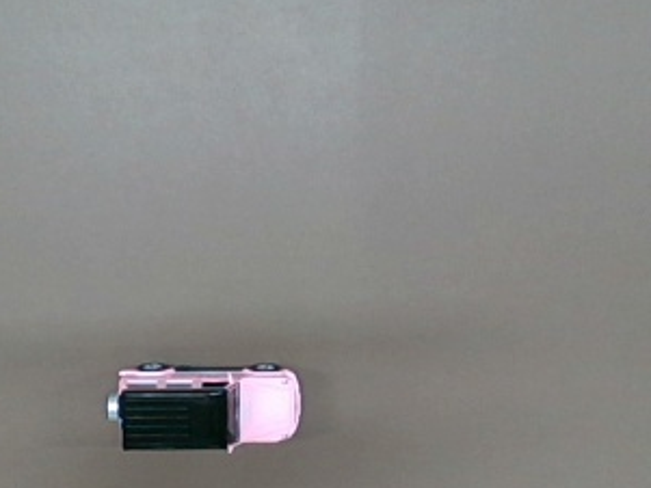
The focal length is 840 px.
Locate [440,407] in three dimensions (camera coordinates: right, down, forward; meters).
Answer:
(0.082, 0.119, 0.611)

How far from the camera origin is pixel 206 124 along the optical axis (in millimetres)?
573

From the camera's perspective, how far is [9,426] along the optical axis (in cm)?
57.8

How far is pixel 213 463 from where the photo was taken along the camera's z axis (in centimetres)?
59.7

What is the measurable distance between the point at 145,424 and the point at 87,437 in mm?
70

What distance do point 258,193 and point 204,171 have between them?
4.0cm

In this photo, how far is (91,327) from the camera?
57.8 cm

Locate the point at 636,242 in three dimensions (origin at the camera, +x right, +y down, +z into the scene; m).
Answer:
(0.217, 0.000, 0.615)

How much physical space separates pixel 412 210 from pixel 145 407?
0.745 feet

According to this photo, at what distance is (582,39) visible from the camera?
23.47 inches

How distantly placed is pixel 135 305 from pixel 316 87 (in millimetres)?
196

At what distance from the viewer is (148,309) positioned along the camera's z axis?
1.908ft

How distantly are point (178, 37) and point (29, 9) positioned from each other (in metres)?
0.101

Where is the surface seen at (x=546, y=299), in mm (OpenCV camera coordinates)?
(155, 40, 612)

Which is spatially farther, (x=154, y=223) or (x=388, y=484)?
(x=388, y=484)

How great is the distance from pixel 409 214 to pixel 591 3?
0.185 m

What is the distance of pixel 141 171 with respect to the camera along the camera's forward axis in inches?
22.49

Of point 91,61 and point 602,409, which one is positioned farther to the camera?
point 602,409

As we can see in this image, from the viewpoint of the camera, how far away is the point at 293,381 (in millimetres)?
572

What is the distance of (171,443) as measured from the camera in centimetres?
54.9

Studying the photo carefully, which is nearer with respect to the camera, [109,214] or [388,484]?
[109,214]
